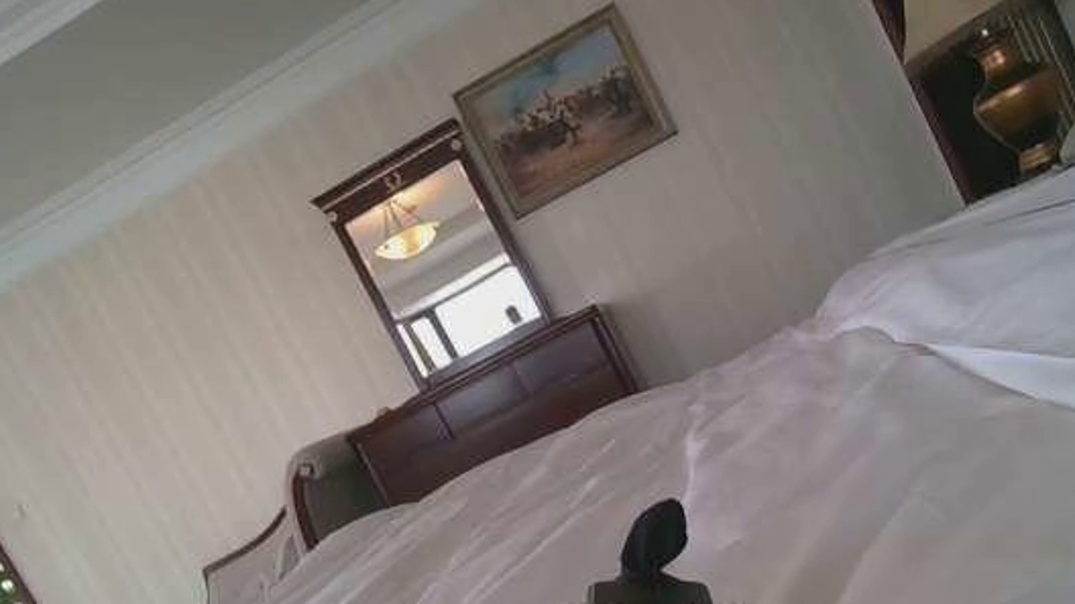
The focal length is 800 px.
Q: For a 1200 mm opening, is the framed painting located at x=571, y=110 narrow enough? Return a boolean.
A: true
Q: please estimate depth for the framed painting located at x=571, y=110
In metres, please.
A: Looks like 3.353 m.
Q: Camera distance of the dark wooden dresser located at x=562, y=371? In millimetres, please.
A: Close to 3067 mm.
